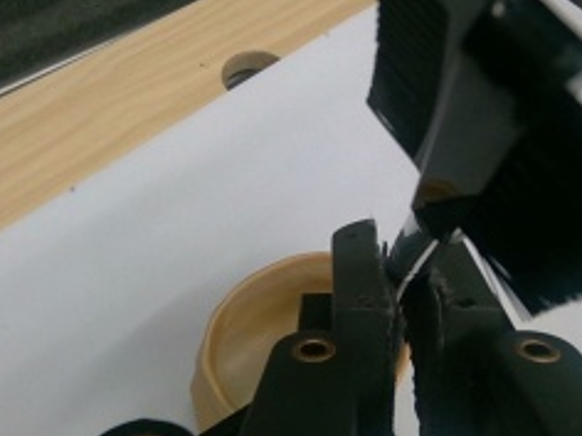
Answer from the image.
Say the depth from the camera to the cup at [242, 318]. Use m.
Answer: 0.202
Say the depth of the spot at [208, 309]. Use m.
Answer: 0.276
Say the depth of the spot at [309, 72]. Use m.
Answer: 0.364
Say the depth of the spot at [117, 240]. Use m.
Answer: 0.292
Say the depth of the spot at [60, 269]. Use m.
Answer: 0.281
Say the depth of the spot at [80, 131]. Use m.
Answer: 0.345
